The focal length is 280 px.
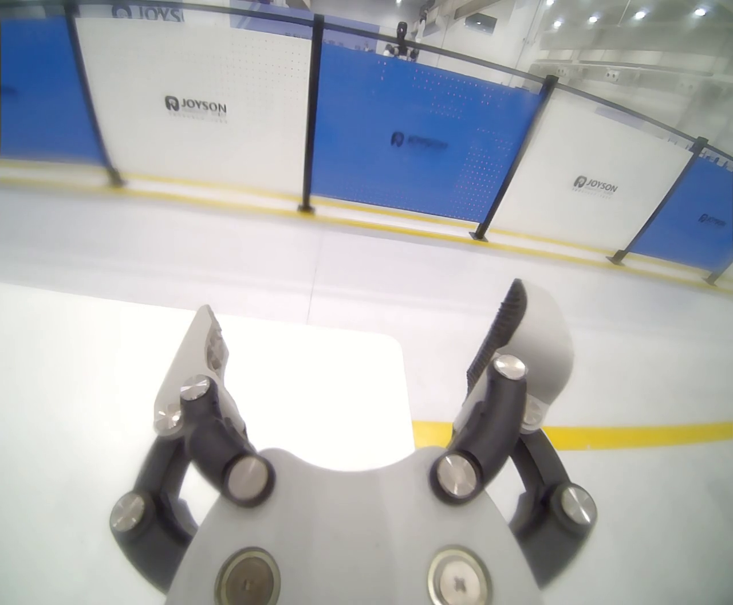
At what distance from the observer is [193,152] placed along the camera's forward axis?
1890mm

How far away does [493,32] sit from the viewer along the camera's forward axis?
5.557 feet

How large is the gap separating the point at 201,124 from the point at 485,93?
6.044 ft

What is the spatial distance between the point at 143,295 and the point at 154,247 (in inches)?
15.29

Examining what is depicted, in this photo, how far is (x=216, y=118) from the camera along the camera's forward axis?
1744 millimetres

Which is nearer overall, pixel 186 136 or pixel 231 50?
pixel 231 50

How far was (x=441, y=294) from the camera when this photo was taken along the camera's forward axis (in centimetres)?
162.0

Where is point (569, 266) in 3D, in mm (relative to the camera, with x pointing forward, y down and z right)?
(2134, -191, 1643)

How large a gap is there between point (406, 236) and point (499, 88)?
3.540 ft

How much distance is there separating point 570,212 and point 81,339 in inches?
113.39

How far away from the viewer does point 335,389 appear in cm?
40.3

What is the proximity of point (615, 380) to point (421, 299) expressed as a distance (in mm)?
1088

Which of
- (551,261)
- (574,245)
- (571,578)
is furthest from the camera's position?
(574,245)

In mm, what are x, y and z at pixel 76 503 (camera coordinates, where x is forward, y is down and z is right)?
(249, 218, -293)

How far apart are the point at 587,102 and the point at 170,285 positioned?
8.967 feet

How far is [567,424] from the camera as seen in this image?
1.14 meters

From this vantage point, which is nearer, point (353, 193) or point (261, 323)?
point (261, 323)

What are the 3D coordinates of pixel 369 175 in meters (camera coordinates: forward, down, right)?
(1.985, -0.830, 0.052)

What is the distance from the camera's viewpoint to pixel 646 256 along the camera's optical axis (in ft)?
8.09

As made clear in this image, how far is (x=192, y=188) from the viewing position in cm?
202.2

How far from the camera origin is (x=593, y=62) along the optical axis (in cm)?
172.0

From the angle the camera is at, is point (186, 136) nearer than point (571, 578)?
No

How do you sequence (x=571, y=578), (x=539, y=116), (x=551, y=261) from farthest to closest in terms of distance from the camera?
(x=551, y=261), (x=539, y=116), (x=571, y=578)
